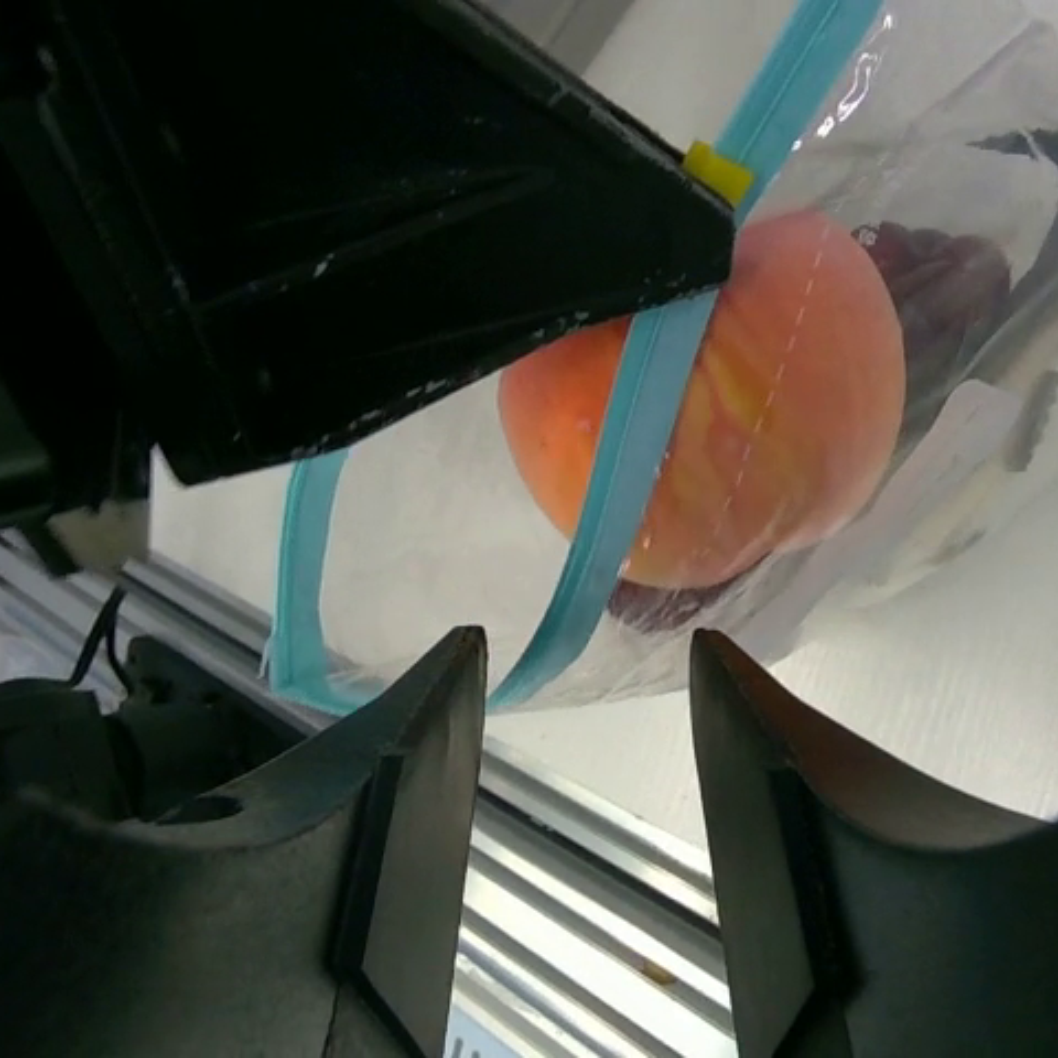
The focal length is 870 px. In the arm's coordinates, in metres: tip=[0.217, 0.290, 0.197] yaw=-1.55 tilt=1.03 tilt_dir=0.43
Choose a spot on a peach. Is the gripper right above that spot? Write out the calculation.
Peach: at (785, 397)
Where the gripper would land: (584, 650)
Gap right in the image ≈ 0.031 m
Gap up in the image ≈ 0.042 m
Image right, in the arm's axes = (cos(yaw), sin(yaw)) = (cos(-1.55), sin(-1.55)) = (0.021, -1.000)
Image up, in the arm's axes = (-sin(yaw), cos(yaw)) = (1.000, 0.021)
Move = gap right × image right + gap up × image up = 0.031 × (0.021, -1.000) + 0.042 × (1.000, 0.021) = (0.043, -0.030) m
Target = tip + move = (0.217, 0.290) + (0.043, -0.030) = (0.260, 0.260) m
Distance to move = √(0.043² + (-0.030)²) = 0.052 m
Lined up (within 0.02 m)? 0.052 ≥ 0.02, so no
